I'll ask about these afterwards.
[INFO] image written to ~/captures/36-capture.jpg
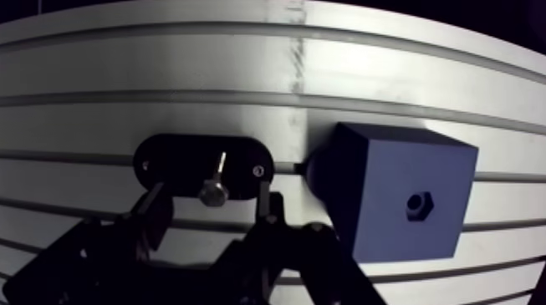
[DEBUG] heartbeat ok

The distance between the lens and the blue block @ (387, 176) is 165 millimeters.
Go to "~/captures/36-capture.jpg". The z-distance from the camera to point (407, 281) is 264 millimeters.
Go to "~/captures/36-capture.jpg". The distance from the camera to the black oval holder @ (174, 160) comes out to 222 millimeters.
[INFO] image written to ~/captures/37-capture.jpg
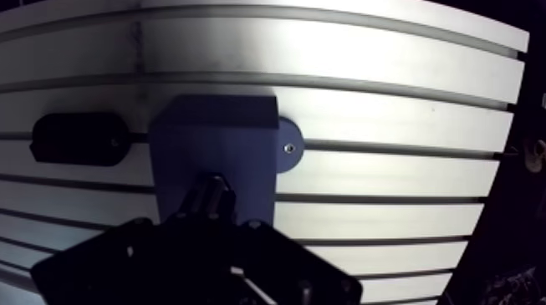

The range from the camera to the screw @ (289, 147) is 242 millimeters.
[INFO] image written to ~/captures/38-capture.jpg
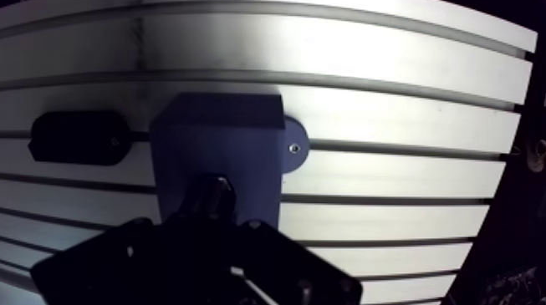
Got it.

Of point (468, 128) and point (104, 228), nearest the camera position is point (468, 128).
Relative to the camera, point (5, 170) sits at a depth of 255 millimeters.
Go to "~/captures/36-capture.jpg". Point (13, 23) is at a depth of 200 millimeters.
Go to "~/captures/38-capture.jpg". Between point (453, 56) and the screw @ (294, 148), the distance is 146 millimeters.
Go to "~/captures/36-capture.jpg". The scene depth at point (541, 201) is 250 millimeters.
